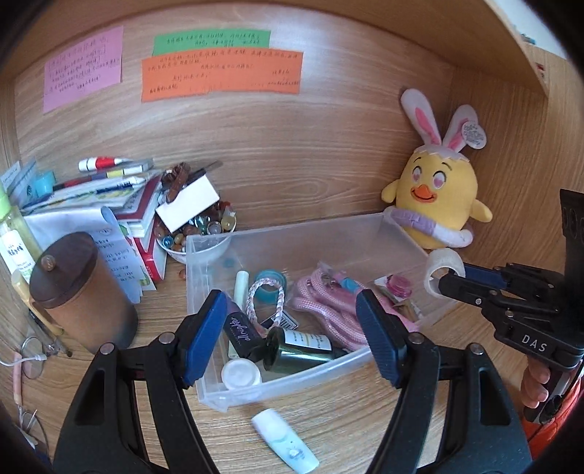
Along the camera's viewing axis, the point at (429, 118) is 28.8 centimetres out.
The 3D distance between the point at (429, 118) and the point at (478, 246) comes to 25.1 centimetres.
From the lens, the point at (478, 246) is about 31.8 centimetres away.
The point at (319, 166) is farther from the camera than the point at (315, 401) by 17.5 centimetres.
